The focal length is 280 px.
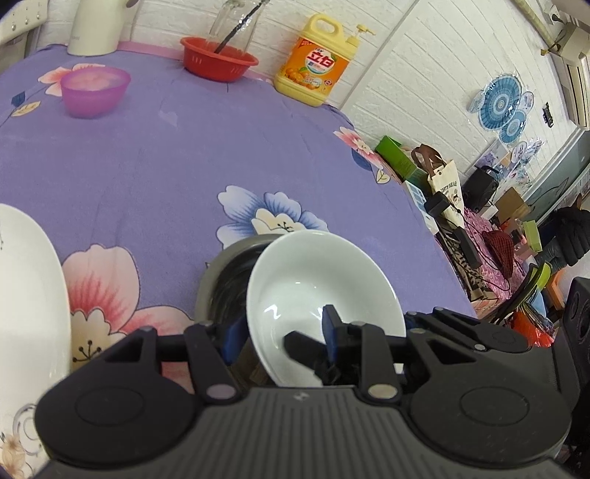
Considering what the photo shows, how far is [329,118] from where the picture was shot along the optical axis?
63.4 cm

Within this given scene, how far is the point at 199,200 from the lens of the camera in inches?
9.64

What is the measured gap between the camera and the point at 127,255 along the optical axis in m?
0.172

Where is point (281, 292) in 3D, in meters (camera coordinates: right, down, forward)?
(-0.014, 0.030, 0.170)

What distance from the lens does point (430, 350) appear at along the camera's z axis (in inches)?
3.11

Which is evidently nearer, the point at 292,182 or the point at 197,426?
the point at 197,426

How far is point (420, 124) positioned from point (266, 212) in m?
0.895

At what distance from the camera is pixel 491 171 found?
1.215 m

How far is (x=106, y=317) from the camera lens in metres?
0.138

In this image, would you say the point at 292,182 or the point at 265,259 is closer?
the point at 265,259

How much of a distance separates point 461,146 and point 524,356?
3.997 feet

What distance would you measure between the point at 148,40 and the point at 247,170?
1.764ft

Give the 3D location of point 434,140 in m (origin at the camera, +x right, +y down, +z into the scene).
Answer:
(0.538, -0.432, 0.985)

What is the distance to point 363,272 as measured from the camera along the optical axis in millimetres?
181

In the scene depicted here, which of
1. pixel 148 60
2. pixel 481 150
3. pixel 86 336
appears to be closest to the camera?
pixel 86 336

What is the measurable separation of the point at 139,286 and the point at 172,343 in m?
0.103

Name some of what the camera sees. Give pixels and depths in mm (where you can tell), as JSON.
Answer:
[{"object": "plain white bowl", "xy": [317, 280], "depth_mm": 182}, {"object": "steel bowl", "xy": [221, 280], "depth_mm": 155}, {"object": "pink plastic bowl", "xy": [95, 90]}]

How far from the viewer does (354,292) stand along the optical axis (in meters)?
0.183
